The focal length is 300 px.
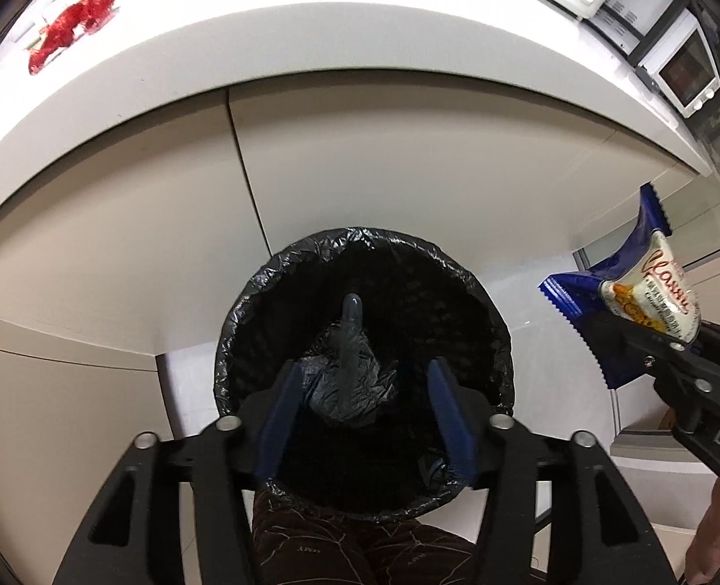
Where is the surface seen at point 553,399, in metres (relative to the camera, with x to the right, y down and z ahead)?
(0.773, 0.425, 0.942)

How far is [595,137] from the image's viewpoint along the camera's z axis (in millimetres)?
214

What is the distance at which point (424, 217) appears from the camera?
1.104 feet

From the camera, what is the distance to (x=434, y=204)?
1.026 ft

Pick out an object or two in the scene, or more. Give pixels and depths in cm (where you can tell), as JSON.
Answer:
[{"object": "clear plastic lid", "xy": [352, 345]}, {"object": "microwave", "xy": [684, 71]}, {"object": "black-lined trash bin", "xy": [487, 327], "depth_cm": 27.9}]

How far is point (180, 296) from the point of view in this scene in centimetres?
35.1

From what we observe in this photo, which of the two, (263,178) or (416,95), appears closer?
(416,95)

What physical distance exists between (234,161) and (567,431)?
1.379 m

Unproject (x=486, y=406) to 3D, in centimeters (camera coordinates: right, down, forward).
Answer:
(4.1, 3.7, 8.5)

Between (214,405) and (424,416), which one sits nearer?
(424,416)

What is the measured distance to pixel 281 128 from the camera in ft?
0.515

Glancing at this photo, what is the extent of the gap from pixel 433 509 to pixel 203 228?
332 millimetres

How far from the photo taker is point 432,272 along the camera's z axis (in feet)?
0.980

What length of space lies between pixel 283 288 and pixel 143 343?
48.5 cm

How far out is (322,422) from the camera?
43.4 centimetres

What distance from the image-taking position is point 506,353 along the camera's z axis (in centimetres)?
26.7

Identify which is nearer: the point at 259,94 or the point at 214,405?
the point at 259,94

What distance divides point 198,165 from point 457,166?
0.708 ft
